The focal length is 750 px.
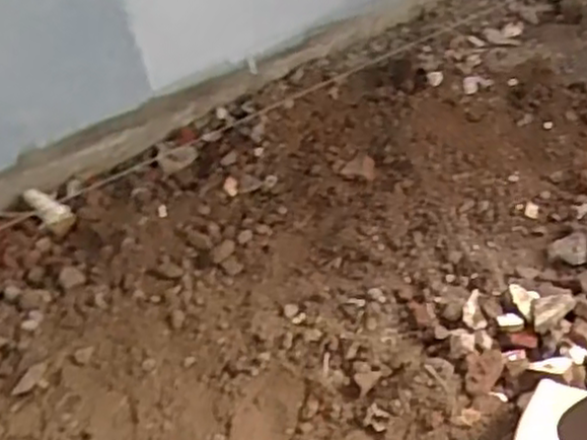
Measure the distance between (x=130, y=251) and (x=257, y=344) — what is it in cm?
33.6

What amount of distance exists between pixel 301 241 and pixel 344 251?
0.094 metres

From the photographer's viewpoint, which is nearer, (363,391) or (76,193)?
(363,391)

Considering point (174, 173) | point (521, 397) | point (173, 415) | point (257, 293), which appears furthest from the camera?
point (174, 173)

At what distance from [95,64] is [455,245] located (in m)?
0.784

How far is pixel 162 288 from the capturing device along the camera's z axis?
60.14 inches

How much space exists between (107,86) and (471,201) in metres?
0.776

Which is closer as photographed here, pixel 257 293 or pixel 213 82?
pixel 257 293

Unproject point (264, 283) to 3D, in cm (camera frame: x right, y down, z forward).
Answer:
(-5.4, 12.5, 152.9)

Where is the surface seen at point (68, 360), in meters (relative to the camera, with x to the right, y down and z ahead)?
(-0.398, 0.254, 1.462)

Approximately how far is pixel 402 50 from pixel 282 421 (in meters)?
0.981

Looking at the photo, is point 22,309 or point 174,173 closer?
point 22,309

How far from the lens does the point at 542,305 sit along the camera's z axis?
1.310 metres

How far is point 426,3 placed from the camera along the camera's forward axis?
6.283 ft

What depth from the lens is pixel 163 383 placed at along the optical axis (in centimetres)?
141.2

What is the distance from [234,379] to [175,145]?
0.582m

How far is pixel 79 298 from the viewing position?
1.536 metres

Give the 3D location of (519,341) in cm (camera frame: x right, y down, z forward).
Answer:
(40.1, 21.7, 130.1)

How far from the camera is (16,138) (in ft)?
5.106

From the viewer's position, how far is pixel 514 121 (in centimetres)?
169.3

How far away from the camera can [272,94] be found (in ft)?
5.792

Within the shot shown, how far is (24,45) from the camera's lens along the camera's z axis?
1.420 meters

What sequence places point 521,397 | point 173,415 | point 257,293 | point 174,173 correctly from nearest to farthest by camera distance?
point 521,397, point 173,415, point 257,293, point 174,173
